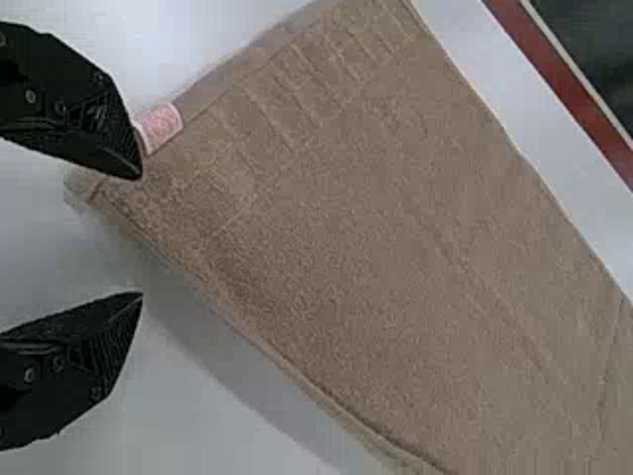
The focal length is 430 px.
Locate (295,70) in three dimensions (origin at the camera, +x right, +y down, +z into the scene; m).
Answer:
(-0.014, -0.114, 0.290)

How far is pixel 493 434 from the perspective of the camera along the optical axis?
1.014 feet

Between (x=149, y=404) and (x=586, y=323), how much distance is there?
1.296 feet

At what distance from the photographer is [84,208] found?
0.200 meters

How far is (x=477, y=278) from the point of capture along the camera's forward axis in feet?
1.121

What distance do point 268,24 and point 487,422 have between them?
31.6 centimetres

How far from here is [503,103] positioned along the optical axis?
435 mm

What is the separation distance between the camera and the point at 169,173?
0.224m

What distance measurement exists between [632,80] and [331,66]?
3.842 m

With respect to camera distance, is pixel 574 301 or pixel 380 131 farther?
pixel 574 301

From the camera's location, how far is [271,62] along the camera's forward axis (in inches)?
11.09

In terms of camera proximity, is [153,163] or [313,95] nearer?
[153,163]

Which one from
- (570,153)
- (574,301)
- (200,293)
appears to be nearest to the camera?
(200,293)

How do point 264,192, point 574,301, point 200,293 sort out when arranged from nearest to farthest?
point 200,293 < point 264,192 < point 574,301

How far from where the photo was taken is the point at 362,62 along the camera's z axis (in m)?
0.330

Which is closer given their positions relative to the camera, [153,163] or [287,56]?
[153,163]

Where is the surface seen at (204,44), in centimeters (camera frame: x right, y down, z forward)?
(-6.9, -11.8, 25.7)

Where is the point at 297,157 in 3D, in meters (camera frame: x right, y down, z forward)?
(-0.012, -0.051, 0.274)

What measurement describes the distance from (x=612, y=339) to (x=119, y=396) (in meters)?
0.451

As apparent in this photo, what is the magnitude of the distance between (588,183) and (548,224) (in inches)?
5.14

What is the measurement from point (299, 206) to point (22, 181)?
146mm

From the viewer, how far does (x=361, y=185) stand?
0.979ft

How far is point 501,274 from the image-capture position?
35.6 centimetres
